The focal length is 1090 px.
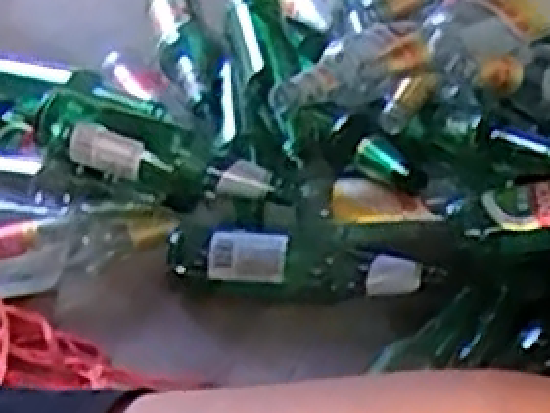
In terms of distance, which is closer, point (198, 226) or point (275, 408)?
point (275, 408)

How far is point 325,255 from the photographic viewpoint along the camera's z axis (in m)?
1.084

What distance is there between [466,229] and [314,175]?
18.5cm

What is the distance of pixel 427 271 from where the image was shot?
1.034 m

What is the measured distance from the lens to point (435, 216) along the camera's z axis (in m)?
1.045

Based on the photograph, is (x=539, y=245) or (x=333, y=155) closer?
(x=539, y=245)

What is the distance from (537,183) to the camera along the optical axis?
98.8 centimetres

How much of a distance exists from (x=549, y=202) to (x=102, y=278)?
45.1 cm

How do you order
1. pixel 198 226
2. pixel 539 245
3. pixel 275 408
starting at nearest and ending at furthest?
1. pixel 275 408
2. pixel 539 245
3. pixel 198 226

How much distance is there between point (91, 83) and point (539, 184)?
52.1cm

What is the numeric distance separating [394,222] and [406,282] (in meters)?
0.066

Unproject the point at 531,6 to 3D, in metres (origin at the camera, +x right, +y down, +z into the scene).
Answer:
(0.253, -0.197, 1.083)

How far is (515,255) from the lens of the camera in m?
0.991

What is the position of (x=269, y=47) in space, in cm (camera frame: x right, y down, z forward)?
(-0.6, -18.1, 125.9)

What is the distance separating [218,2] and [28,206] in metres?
0.430

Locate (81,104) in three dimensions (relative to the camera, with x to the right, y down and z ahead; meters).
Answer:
(-0.209, -0.109, 1.192)

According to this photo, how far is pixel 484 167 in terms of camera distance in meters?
1.017

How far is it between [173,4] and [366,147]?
445 millimetres

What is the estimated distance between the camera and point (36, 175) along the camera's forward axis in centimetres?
115.9

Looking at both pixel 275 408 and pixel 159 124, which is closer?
pixel 275 408

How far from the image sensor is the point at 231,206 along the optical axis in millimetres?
1129

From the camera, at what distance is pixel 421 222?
1053mm

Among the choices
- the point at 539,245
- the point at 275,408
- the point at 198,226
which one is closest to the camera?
the point at 275,408
